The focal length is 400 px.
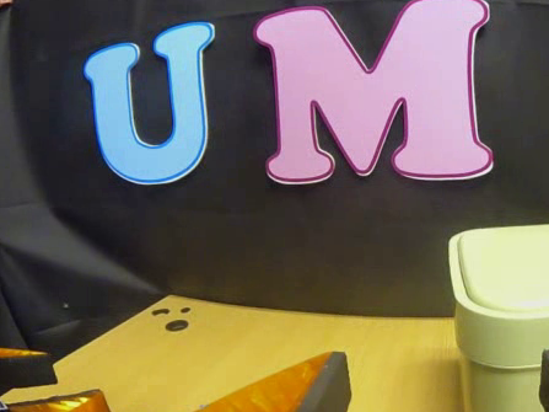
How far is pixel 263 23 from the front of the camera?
55.8 cm

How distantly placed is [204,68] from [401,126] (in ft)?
1.136

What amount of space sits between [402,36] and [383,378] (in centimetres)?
57.8

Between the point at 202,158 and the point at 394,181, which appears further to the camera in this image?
the point at 202,158

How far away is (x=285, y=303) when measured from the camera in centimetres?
81.3

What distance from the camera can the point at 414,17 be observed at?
0.467 m

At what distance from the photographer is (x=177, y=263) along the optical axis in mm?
878

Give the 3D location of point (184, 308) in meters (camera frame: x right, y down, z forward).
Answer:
(-0.238, 0.272, 0.929)

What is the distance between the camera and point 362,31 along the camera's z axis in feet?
1.655

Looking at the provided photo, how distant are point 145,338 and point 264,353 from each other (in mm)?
293

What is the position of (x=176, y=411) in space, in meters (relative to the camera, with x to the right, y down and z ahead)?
(-0.196, 0.353, 0.540)

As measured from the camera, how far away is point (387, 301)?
700mm

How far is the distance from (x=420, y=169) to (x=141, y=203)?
568 mm

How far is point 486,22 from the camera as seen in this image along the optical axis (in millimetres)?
426

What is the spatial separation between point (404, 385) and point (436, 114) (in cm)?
45.9

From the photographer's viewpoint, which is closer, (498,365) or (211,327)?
(498,365)

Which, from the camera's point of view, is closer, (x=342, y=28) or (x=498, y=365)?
(x=498, y=365)

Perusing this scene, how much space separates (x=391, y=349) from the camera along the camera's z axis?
2.032 feet

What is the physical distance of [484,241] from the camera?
1.096 feet

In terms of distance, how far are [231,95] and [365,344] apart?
20.80 inches

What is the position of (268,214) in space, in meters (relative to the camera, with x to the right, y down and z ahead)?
(-0.011, 0.017, 0.695)

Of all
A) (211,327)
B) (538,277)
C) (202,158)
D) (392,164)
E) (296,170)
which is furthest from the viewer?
(211,327)

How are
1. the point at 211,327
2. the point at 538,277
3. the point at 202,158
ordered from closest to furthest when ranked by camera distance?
the point at 538,277, the point at 202,158, the point at 211,327
